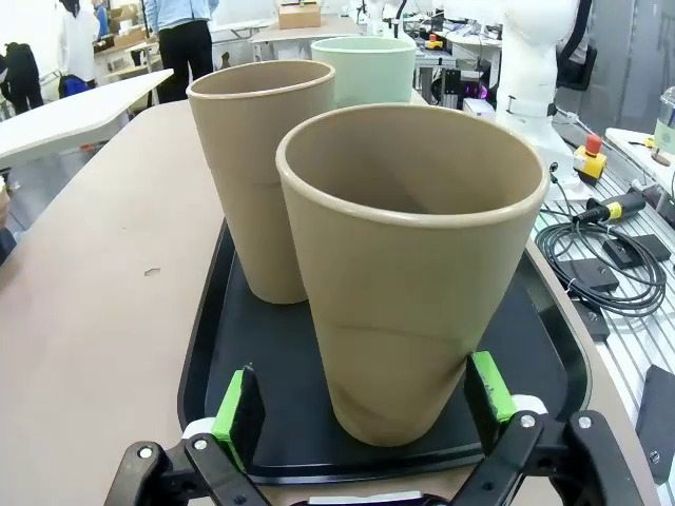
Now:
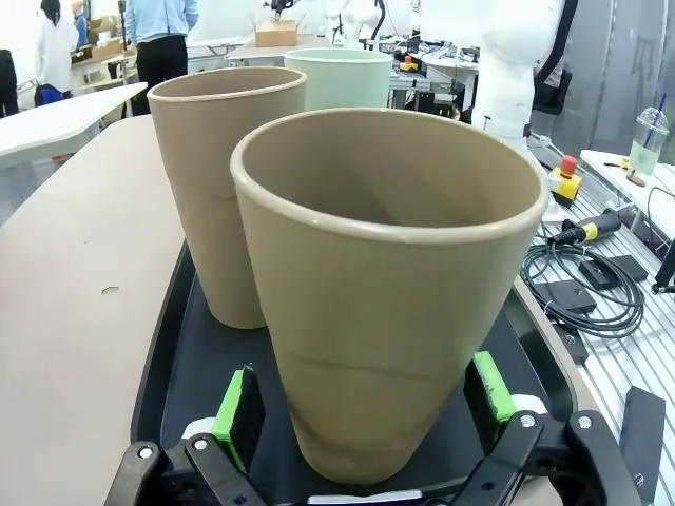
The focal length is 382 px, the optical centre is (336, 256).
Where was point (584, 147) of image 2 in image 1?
[611, 124]
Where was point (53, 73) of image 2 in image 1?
[76, 63]
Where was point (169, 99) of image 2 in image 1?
[208, 96]
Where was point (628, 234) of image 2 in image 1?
[652, 213]
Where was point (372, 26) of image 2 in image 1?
[396, 6]
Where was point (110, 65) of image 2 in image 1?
[133, 53]
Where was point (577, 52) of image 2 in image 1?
[601, 27]
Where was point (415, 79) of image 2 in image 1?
[440, 57]
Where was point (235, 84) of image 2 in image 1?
[267, 78]
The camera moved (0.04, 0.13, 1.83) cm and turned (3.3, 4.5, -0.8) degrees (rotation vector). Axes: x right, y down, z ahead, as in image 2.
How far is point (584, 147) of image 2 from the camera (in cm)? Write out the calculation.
Same point in image 1: (611, 124)
Lens distortion: too large to triangulate
Depth ≈ 287.7 cm
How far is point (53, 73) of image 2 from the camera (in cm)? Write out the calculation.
Same point in image 1: (76, 63)
Lens distortion: too large to triangulate
Depth ≈ 274.7 cm
